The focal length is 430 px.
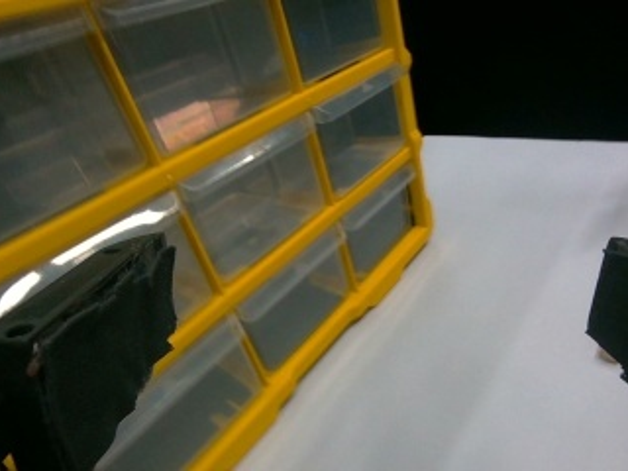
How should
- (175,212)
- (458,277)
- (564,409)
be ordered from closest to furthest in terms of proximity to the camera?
1. (175,212)
2. (564,409)
3. (458,277)

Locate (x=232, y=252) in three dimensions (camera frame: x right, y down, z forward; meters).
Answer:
(-0.055, 0.011, 0.296)

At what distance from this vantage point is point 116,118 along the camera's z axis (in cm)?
22.8

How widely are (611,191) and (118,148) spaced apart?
51.0 centimetres

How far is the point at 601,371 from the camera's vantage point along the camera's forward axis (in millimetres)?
296

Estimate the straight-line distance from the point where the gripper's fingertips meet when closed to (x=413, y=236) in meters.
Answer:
0.36

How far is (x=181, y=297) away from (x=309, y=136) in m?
0.15

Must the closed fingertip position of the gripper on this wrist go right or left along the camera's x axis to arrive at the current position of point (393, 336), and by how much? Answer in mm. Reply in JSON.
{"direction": "right", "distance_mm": 55}

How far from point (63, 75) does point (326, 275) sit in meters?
0.24

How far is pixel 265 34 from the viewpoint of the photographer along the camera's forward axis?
0.29 meters

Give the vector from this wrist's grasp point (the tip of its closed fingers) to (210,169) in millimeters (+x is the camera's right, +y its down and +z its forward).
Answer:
(-79, -47, 149)

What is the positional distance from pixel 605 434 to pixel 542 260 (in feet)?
0.61

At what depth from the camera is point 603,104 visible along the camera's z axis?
24.89 inches

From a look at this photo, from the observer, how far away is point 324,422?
32.4 cm

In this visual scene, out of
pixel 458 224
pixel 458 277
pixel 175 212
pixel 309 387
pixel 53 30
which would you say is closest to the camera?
pixel 53 30

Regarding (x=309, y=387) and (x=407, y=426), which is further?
(x=309, y=387)

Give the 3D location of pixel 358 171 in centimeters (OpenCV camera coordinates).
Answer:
(4.0, -5.6, 37.7)

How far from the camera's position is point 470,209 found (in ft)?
1.71

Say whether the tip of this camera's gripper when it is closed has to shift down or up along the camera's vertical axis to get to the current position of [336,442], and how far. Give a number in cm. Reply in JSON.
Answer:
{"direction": "down", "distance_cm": 14.3}

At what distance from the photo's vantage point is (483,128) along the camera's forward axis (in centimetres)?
77.0

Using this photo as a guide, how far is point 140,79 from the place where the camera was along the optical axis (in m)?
0.23

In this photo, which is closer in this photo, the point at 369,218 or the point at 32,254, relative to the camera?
the point at 32,254

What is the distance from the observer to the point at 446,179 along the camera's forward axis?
595mm

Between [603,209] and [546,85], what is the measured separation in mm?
320

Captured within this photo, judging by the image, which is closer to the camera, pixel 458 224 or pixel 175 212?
pixel 175 212

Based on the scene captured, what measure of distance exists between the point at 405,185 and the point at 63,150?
295 mm

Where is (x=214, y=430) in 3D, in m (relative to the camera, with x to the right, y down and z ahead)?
(-0.070, 0.139, 0.307)
